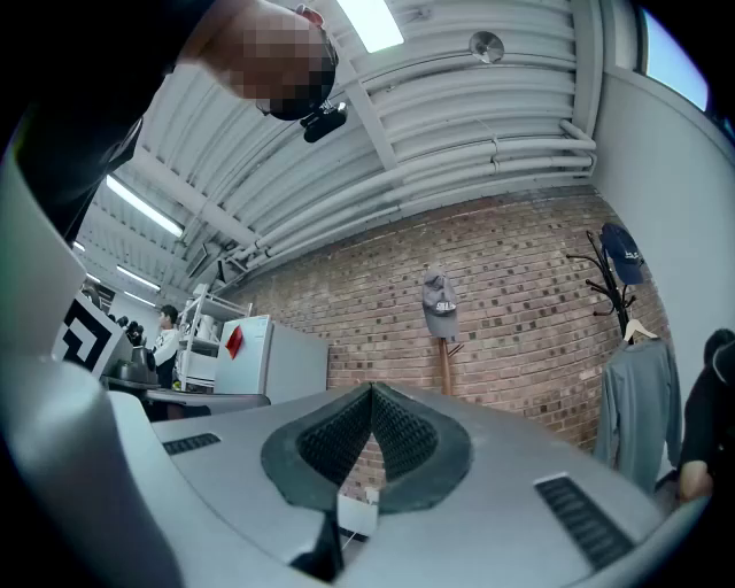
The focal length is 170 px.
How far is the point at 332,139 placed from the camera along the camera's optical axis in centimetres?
111.6

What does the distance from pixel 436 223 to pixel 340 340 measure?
120.9 cm

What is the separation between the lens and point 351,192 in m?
1.228

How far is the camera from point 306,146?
114.6 cm

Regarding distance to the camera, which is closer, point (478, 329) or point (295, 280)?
point (478, 329)

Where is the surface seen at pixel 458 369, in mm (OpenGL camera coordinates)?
(489, -416, -857)

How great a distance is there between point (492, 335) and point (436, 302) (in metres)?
0.543

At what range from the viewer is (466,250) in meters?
1.113

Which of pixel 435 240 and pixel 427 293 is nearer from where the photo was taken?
pixel 427 293

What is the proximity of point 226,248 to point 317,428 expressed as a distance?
310.0 cm

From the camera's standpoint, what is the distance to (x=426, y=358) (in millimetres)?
956

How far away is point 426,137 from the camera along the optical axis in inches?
43.20

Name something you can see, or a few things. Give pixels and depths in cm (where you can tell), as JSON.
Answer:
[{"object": "grey cap", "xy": [436, 301], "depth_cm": 60.8}, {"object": "blue cap", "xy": [620, 253]}, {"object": "wooden coat stand", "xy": [446, 361], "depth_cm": 61.4}]

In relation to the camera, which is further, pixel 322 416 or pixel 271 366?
pixel 271 366

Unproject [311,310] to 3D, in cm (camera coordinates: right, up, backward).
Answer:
(-52.7, -14.6, -150.5)

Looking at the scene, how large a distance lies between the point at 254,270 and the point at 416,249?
2.318m

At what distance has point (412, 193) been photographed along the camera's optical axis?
122.1cm

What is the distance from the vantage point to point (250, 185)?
4.625 feet
